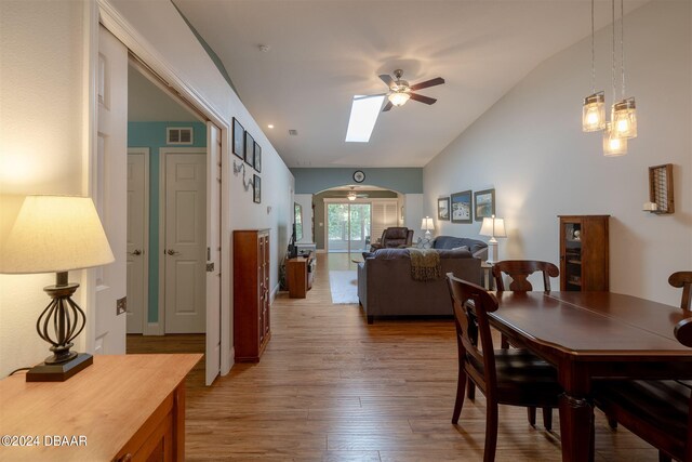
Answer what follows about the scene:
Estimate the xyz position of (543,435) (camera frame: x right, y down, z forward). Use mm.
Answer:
(1202, 1245, 1814)

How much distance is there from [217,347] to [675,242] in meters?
3.82

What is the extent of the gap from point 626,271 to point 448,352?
6.02ft

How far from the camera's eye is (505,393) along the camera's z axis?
4.82 ft

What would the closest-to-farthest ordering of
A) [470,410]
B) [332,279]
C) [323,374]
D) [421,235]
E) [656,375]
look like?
[656,375], [470,410], [323,374], [332,279], [421,235]

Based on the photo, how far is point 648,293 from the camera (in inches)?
103

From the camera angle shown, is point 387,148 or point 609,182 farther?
point 387,148

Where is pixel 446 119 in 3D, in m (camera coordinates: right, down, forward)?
(1.82, -2.02, 5.41)

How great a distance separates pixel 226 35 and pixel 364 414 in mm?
3312

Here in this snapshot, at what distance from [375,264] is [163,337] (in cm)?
253

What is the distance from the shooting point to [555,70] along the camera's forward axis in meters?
3.56

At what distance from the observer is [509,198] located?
4672 mm

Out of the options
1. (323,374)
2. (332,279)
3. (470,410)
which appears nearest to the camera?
(470,410)

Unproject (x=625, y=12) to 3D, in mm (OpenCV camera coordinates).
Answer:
(2507, -1959, 2672)

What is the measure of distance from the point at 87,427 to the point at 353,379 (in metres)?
1.97

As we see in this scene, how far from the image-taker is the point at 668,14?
239 centimetres

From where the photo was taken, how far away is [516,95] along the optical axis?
4324 millimetres

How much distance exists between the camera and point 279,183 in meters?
5.91

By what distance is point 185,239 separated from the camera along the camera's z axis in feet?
10.8

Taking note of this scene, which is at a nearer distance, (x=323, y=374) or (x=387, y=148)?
(x=323, y=374)

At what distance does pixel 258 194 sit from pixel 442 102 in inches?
123

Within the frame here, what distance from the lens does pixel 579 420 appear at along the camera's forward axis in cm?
119

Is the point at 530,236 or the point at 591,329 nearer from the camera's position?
the point at 591,329
